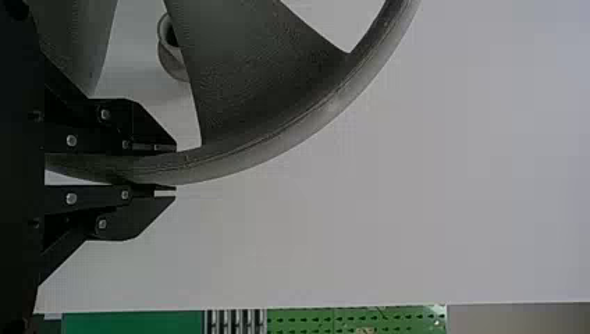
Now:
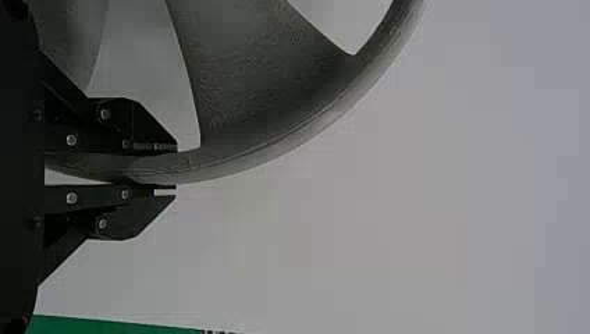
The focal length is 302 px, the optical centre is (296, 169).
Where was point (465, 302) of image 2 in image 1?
[396, 276]
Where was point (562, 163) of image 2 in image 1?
[442, 175]
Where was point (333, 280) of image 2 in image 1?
[305, 270]
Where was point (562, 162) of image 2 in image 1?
[442, 174]
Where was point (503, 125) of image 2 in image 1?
[401, 155]
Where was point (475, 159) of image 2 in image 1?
[387, 178]
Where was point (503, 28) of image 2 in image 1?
[391, 96]
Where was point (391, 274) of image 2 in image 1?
[344, 262]
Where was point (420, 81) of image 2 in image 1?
[346, 132]
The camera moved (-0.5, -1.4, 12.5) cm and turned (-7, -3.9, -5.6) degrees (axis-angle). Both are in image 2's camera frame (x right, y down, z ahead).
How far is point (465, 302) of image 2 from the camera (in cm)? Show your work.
Same point in image 1: (396, 276)
Lens distortion: small
With the camera's turn undone = (396, 276) rotated by (7, 3.9, 5.6) degrees = (406, 248)
Parallax in x = 406 - 465 = -59 px
Pixels from centre = 406 - 296 = 110 px
Depth = (focal length * move right - pixels from centre * move ahead) / parallax = (302 * (-0.5) - 110 * 12.5) / (-59) = (-151 - 1375) / (-59) = -1526 / (-59) = 25.9 cm
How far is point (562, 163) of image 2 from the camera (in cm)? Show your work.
Same point in image 1: (442, 175)
Lens distortion: small
With the camera's turn undone = (442, 175) rotated by (7, 3.9, 5.6) degrees = (469, 153)
Parallax in x = 469 - 562 = -93 px
Pixels from centre = 469 - 296 = 173 px
Depth = (focal length * move right - pixels from centre * move ahead) / parallax = (302 * (-0.5) - 173 * 12.5) / (-93) = (-151 - 2162.5) / (-93) = -2313.5 / (-93) = 24.9 cm
